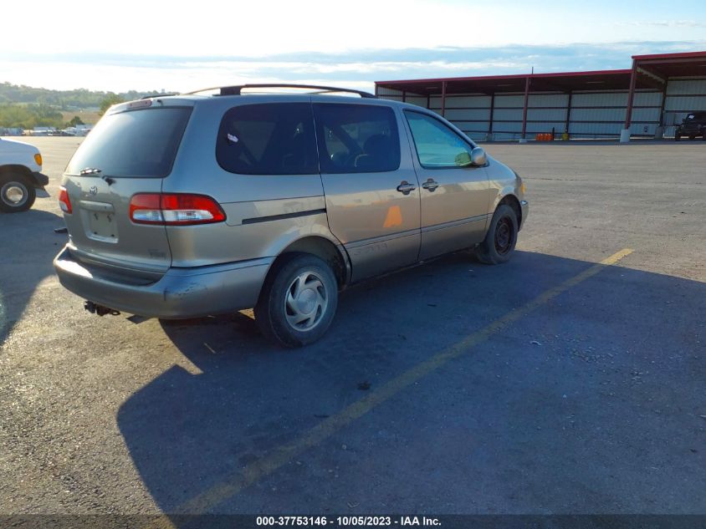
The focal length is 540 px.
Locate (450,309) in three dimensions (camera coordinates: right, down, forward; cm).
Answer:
(90, 41, 497)

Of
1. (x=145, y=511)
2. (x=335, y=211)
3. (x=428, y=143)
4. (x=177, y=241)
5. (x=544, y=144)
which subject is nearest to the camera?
(x=145, y=511)

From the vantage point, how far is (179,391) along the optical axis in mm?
3536

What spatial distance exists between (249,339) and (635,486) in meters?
2.84

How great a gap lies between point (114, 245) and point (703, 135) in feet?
143

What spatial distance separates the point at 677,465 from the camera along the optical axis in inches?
107

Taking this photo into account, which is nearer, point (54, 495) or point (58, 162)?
point (54, 495)

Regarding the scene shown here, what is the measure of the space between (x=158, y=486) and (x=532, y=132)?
53905mm

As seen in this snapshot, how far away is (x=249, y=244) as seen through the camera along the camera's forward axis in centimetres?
370

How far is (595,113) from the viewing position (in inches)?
1885

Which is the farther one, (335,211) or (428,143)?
(428,143)

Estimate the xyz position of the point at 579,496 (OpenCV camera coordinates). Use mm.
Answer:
(1054, 1083, 2518)

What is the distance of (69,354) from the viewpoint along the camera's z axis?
409 cm

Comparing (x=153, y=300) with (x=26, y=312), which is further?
(x=26, y=312)

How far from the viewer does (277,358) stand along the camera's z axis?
4011 mm

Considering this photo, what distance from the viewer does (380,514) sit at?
8.00 ft

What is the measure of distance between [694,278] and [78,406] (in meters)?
5.92

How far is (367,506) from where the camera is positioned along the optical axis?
2.48 metres

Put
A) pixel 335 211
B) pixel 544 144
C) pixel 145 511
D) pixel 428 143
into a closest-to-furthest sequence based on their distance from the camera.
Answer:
pixel 145 511 < pixel 335 211 < pixel 428 143 < pixel 544 144

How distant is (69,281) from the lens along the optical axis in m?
4.12

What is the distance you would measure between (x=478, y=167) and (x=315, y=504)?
4271 mm

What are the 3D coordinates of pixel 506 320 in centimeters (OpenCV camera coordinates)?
(133, 48, 467)

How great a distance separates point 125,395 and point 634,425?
3099 millimetres
